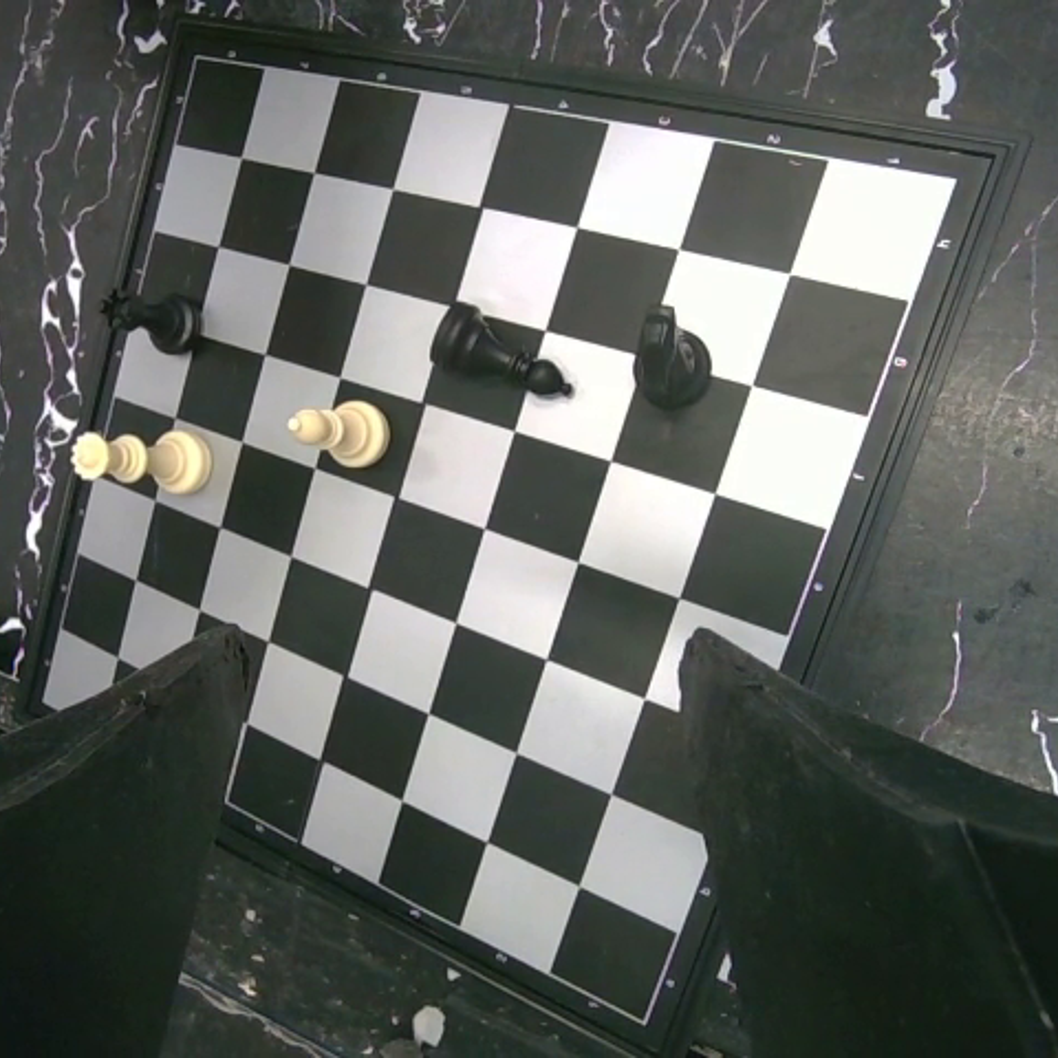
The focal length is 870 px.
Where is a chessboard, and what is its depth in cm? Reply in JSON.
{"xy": [468, 611], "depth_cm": 30.9}
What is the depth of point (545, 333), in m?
0.29
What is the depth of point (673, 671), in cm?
28.3
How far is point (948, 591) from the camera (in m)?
0.27
